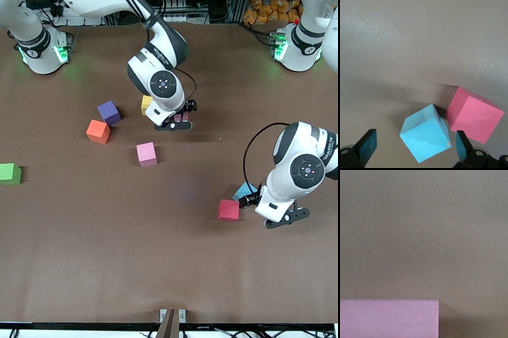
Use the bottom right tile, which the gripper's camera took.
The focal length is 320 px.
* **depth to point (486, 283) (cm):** 18.3
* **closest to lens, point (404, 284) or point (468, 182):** point (468, 182)
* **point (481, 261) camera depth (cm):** 17.8
